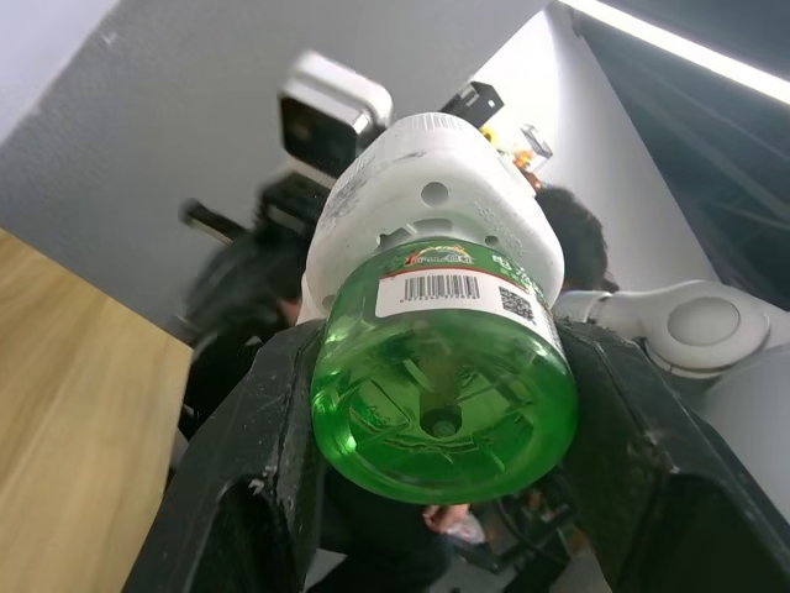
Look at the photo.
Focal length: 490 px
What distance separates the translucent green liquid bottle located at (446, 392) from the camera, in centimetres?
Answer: 7.7 cm
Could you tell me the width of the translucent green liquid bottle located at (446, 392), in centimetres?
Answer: 3.8 cm
